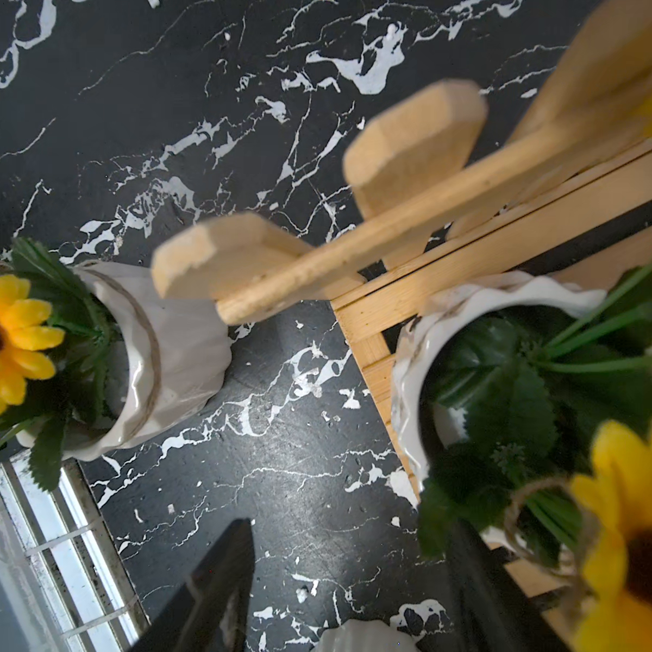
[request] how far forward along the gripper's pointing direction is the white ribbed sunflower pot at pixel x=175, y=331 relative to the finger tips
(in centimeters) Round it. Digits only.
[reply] 10
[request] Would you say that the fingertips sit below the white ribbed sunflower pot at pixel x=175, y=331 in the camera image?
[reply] Yes
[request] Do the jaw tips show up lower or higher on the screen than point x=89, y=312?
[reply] Lower
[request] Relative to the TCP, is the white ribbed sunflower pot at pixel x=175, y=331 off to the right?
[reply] No
